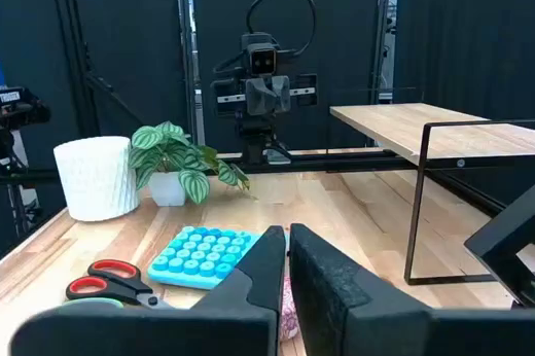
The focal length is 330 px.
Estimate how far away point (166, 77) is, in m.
1.49
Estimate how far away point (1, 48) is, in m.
1.39
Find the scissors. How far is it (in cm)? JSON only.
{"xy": [119, 287], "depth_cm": 37.9}
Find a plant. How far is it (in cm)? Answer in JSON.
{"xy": [163, 152], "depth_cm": 54.8}
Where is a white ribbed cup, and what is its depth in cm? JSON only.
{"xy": [99, 179], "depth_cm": 52.8}
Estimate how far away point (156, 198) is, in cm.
60.0
